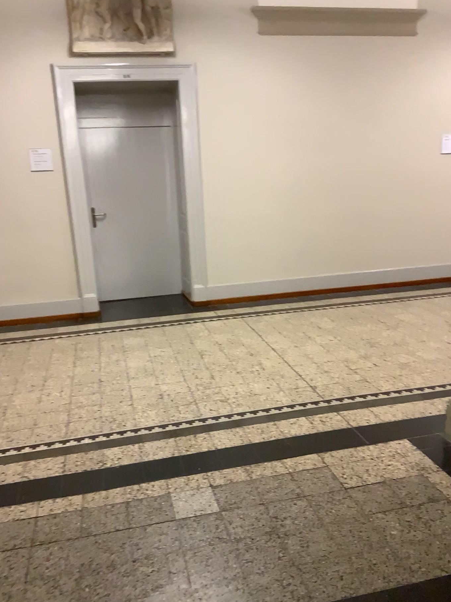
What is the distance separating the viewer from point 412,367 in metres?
3.93

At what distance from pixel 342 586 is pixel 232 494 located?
2.33ft

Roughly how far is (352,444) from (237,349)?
5.65ft

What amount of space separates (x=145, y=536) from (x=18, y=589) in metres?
0.51

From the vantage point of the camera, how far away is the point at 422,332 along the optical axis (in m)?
4.71

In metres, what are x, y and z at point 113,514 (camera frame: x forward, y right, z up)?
(2.38, -0.51, -0.96)

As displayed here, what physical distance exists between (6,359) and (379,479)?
3267 mm

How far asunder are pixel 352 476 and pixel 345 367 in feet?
4.82

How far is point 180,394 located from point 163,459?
0.83m

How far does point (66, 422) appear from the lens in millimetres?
3308

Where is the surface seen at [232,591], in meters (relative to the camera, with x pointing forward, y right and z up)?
(1.91, 0.03, -1.05)

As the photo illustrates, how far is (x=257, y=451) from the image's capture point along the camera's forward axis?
9.40 feet

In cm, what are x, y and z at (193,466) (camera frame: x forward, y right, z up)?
(274, -17, -86)

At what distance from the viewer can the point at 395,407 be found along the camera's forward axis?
10.8 ft

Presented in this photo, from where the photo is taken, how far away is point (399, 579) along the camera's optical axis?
6.37 feet

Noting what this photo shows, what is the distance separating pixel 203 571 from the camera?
201cm

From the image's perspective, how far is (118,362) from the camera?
14.2ft

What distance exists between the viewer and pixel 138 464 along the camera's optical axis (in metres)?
2.79
